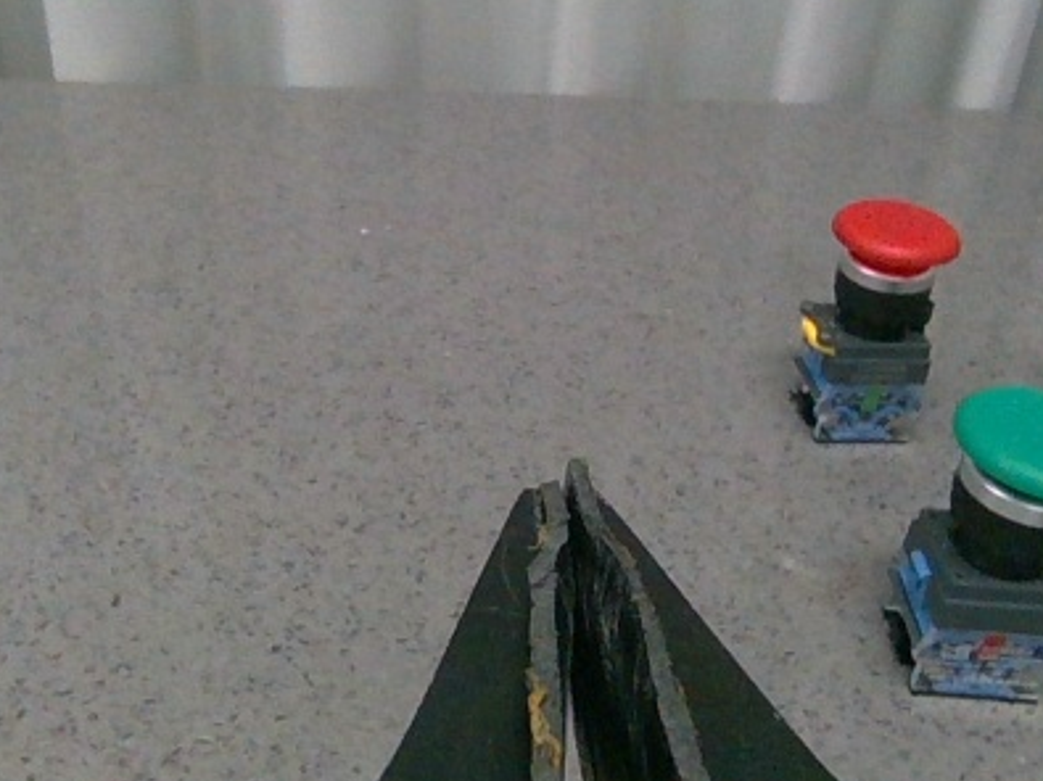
Input: Which is nearer in depth, the green button near [1041, 444] or the red button near [888, 233]?
Output: the green button
Input: Does the red button near [888, 233] have a width larger than 6 centimetres? Return a boolean.
Output: false
